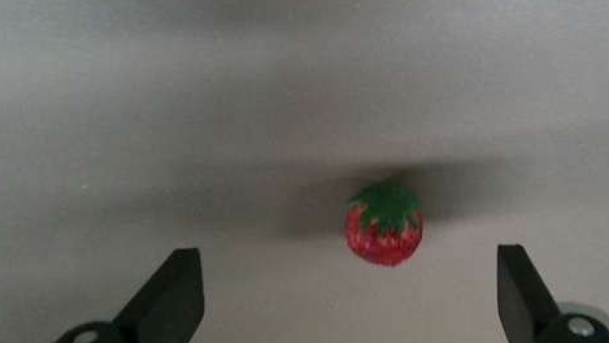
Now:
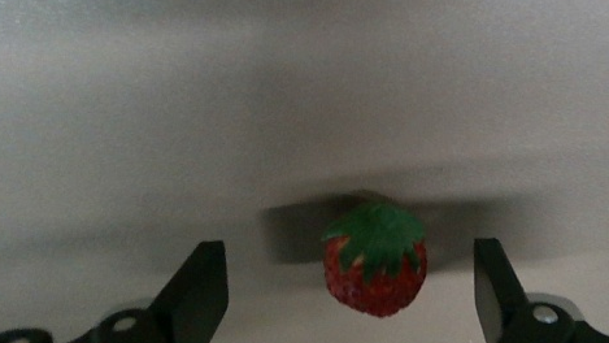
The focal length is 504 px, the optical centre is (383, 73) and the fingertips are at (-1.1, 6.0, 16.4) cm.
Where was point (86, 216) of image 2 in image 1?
[127, 190]
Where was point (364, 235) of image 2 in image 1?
[377, 204]
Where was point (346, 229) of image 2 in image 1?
[363, 199]
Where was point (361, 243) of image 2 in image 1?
[375, 209]
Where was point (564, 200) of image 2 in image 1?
[543, 165]
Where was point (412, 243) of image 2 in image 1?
[413, 211]
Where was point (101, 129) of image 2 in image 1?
[135, 122]
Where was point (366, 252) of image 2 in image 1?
[379, 216]
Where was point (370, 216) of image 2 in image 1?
[382, 191]
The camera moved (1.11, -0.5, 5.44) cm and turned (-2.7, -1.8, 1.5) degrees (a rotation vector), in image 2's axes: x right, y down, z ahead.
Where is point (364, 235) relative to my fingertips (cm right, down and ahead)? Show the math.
In image 1: (377, 204)
Lens distortion: small
With the camera's turn undone = (377, 204) rotated by (2.7, 1.8, -1.5) degrees = (396, 179)
Parallax in y = 179 − 235 = -56 px
Pixels from centre = 179 − 73 = 106 px
Depth = (focal length × move down − pixels from centre × move ahead) / parallax = (504 × (-0.5) − 106 × 5.44) / (-56) = (-252 − 576.64) / (-56) = -828.64 / (-56) = 14.8 cm
Right of the camera = (x − centre x) × depth / focal length = (364 − 383) × 14.8 / 504 = -0.6 cm
Down from the camera = (y − centre y) × depth / focal length = (235 − 73) × 14.8 / 504 = 4.8 cm
From the fingertips = (right, down, depth) − fingertips = (-0.6, 4.8, 14.8) − (-1.1, 6.0, 16.4) = (0.5, -1.2, -1.6) cm
Between the fingers? maybe
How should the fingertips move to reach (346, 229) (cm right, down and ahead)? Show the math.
In image 1: (363, 199)
Lens distortion: small
With the camera's turn undone = (363, 199) rotated by (2.7, 1.8, -1.5) degrees = (382, 174)
Parallax in y = 174 − 229 = -55 px
Pixels from centre = 174 − 73 = 101 px
Depth = (focal length × move down − pixels from centre × move ahead) / parallax = (504 × (-0.5) − 101 × 5.44) / (-55) = (-252 − 549.44) / (-55) = -801.44 / (-55) = 14.6 cm
Right of the camera = (x − centre x) × depth / focal length = (346 − 383) × 14.6 / 504 = -1.1 cm
Down from the camera = (y − centre y) × depth / focal length = (229 − 73) × 14.6 / 504 = 4.5 cm
From the fingertips = (right, down, depth) − fingertips = (-1.1, 4.5, 14.6) − (-1.1, 6.0, 16.4) = (0.0, -1.5, -1.8) cm
Between the fingers? maybe
